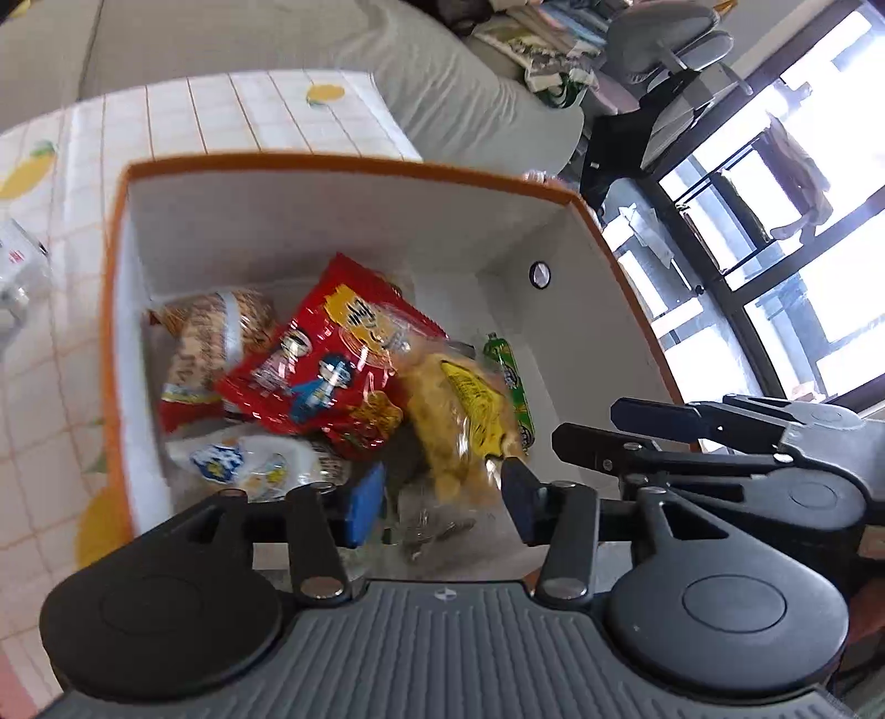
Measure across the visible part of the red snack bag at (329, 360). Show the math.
Real size ≈ 7.3 cm
Opposite edges: (287, 323), (400, 422)
Size in the image = √((400 − 287)² + (422 − 323)²) = 150 px
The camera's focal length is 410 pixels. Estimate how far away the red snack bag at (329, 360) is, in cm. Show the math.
Distance = focal length × real size ÷ size in the image = 410 × 7.3 ÷ 150 = 20.0 cm
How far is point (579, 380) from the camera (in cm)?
30.9
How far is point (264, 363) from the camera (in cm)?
17.4
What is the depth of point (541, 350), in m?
0.337
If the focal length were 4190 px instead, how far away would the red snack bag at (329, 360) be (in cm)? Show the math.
Distance = focal length × real size ÷ size in the image = 4190 × 7.3 ÷ 150 = 203.9 cm
